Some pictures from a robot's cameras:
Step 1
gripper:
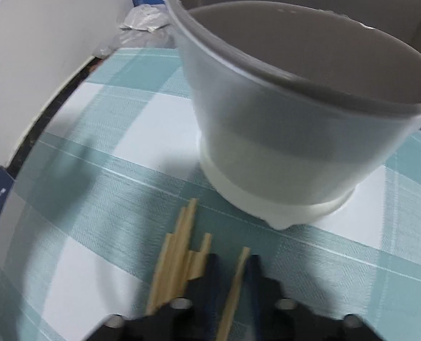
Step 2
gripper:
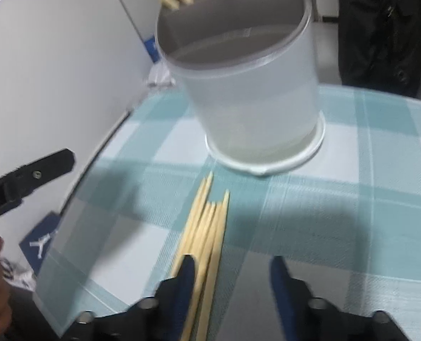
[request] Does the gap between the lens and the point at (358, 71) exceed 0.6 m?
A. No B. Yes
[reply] A
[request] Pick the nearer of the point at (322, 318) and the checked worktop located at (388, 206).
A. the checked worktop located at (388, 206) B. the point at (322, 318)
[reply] B
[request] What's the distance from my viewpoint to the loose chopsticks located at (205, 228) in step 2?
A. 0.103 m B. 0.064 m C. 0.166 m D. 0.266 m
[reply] C
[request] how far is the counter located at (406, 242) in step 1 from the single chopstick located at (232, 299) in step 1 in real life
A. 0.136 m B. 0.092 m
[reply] A
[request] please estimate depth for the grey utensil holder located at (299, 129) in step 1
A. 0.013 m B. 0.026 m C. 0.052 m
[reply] C
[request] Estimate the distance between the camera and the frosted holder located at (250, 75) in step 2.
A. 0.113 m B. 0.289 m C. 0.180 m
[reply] A
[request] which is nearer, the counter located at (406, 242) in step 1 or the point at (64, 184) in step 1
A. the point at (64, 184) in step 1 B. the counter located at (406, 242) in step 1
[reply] B
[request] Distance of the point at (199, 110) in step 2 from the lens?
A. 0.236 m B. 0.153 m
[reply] B
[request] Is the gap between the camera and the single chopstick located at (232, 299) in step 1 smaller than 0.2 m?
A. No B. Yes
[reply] B
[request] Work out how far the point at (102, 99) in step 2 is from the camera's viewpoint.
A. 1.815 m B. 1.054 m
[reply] B
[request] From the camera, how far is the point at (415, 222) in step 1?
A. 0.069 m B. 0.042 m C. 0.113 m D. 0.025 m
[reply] C
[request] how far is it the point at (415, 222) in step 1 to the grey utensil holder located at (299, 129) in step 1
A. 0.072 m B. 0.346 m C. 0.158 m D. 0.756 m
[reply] C
